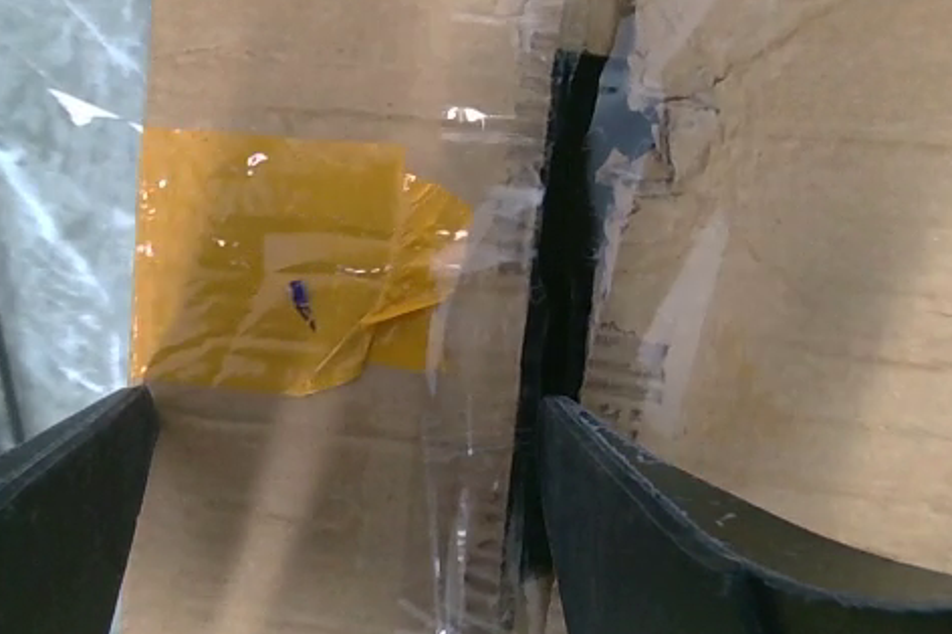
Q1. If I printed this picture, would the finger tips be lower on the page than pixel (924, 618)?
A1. No.

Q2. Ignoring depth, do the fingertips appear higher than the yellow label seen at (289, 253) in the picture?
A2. No.

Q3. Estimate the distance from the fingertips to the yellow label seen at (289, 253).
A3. Around 0.031 m, I'd say.

